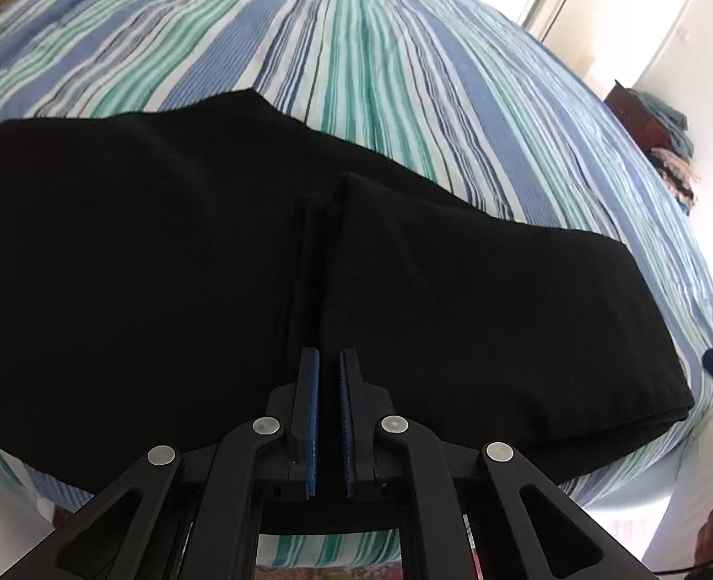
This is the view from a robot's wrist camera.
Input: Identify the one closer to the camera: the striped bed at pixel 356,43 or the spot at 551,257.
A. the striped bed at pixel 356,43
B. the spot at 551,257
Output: B
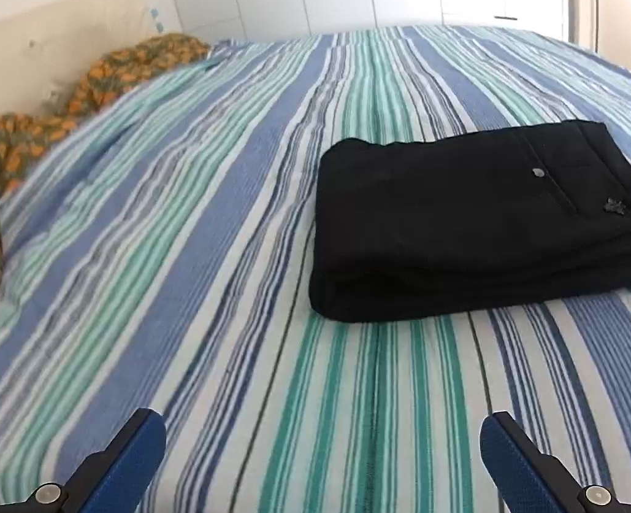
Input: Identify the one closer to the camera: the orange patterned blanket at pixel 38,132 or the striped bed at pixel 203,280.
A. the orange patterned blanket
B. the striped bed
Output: B
